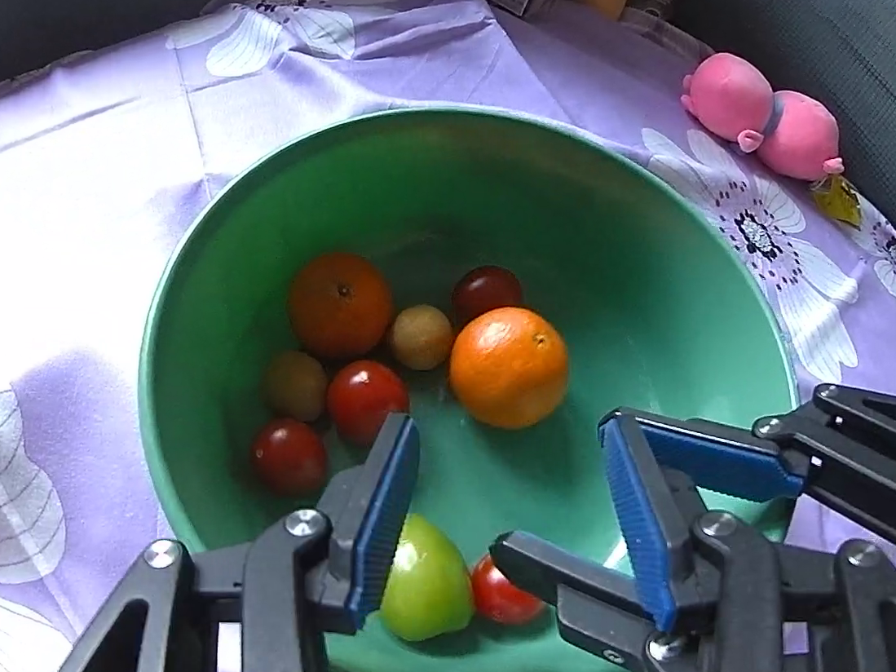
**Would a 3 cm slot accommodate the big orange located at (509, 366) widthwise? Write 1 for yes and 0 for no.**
0

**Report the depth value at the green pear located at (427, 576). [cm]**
13.2

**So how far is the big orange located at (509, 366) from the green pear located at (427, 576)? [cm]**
7.5

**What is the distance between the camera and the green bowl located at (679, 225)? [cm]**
19.5

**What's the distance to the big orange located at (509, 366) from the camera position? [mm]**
170

